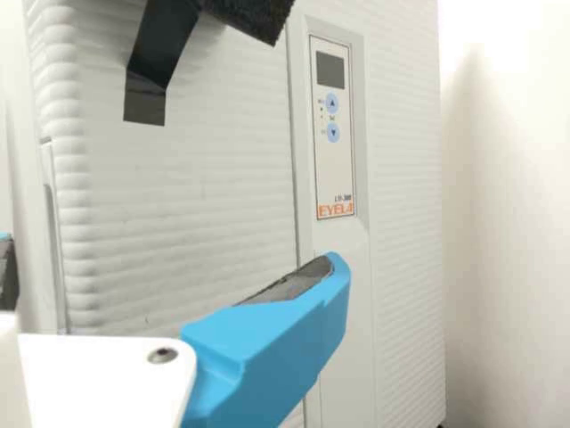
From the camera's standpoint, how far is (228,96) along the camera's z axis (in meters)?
0.189

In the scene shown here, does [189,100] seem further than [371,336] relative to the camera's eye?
No

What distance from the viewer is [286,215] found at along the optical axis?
0.213 m

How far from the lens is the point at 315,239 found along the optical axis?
227mm

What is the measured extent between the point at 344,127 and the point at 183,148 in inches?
4.16

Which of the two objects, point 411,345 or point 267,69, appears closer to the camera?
point 267,69

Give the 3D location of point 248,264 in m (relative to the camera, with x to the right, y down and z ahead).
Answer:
(-0.020, 0.026, 0.199)

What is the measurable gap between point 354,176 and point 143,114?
13.3cm

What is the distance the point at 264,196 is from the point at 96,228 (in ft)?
0.266

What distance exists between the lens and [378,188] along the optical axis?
0.263 metres

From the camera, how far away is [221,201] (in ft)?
0.618

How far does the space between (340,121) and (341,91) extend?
0.018m

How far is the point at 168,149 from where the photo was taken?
172mm

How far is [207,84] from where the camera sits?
18.3 centimetres

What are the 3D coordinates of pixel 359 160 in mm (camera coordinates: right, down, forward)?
(45, -35, 249)

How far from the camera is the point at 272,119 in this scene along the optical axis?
206 mm
